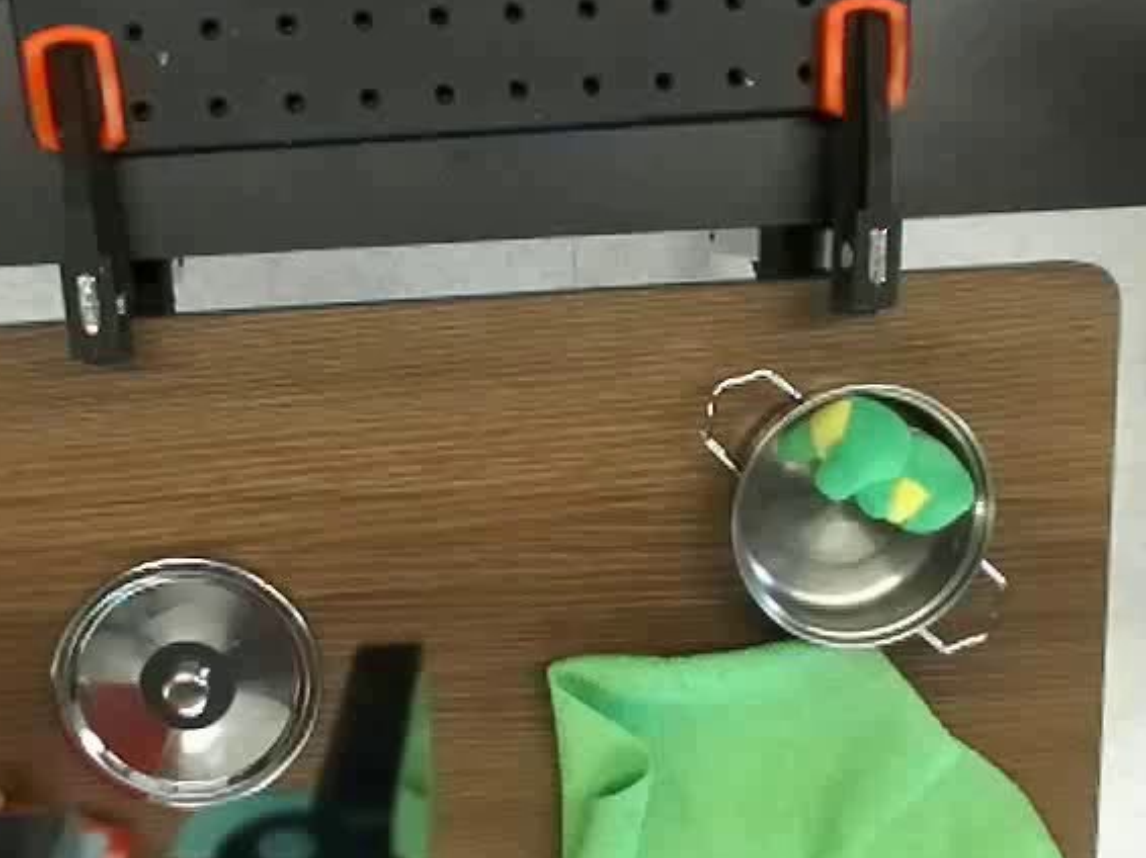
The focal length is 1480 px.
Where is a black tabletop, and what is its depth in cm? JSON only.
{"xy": [1110, 63], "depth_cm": 52.5}
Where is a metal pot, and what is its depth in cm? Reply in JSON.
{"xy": [819, 565], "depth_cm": 53.8}
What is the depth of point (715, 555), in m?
0.551
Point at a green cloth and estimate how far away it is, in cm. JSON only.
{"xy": [796, 790], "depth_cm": 56.6}
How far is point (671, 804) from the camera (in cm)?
55.6
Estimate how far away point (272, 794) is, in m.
0.561
